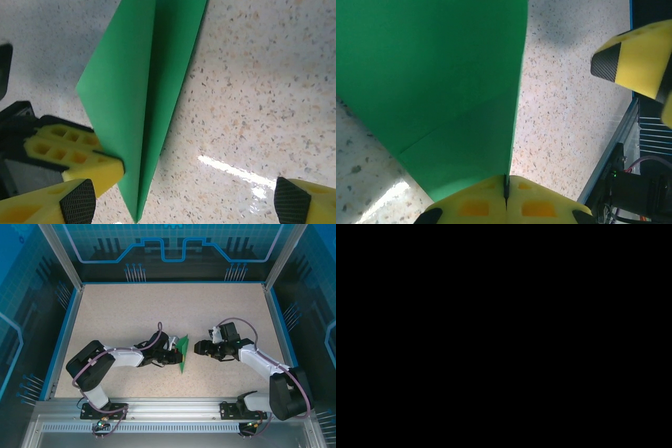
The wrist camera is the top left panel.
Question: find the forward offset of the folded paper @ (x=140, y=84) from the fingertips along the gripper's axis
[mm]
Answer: 68 mm

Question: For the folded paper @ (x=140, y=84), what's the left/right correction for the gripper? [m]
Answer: left 0.028 m

